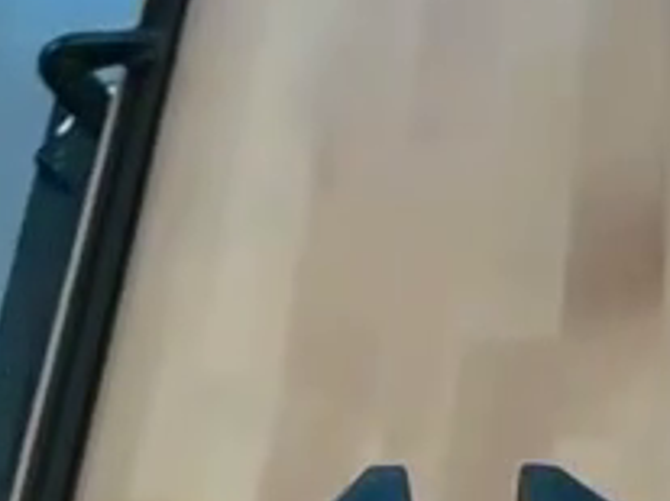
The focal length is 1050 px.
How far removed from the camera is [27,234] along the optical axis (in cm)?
108.8

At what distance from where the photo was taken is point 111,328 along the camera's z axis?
580 mm

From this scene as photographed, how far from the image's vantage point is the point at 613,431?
0.487 m

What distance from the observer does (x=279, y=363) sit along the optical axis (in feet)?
1.789

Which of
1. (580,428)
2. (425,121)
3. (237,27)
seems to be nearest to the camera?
(580,428)

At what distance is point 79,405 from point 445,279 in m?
0.203

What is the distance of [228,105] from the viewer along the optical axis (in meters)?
0.629

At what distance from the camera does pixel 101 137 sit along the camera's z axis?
0.688 meters

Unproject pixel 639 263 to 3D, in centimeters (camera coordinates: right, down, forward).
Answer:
(15.2, 0.7, 52.1)

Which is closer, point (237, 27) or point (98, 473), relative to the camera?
point (98, 473)

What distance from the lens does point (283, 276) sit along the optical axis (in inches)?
22.41

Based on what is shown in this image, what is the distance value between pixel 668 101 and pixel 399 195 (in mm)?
150

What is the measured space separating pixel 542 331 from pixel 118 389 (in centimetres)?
22.6

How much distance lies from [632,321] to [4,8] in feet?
5.649

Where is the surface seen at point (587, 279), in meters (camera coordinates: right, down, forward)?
(0.127, 0.015, 0.524)

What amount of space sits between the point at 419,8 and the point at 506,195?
0.139m

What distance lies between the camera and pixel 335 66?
0.622 meters

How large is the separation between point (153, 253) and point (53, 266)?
497mm

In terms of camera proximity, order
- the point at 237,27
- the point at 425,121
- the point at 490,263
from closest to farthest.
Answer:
1. the point at 490,263
2. the point at 425,121
3. the point at 237,27

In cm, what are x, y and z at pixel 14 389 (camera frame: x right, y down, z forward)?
(-30.7, 13.5, 100.7)

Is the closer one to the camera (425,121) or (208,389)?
(208,389)

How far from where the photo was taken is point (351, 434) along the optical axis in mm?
518

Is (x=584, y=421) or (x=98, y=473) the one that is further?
(x=98, y=473)
